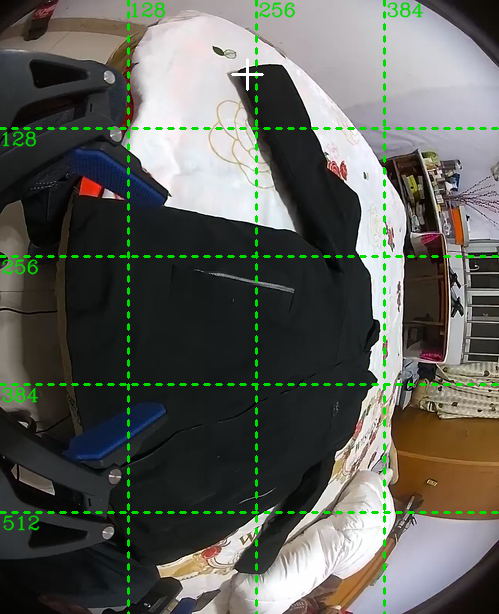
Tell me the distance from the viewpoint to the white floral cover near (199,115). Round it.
10 inches.
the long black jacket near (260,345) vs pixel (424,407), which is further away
Pixel (424,407).
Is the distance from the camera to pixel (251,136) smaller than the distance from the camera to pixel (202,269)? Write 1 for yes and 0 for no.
0
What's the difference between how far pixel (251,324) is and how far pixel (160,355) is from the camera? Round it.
3 inches.
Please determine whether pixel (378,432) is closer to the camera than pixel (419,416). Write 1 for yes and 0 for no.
1
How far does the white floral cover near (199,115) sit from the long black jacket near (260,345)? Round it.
13 inches.
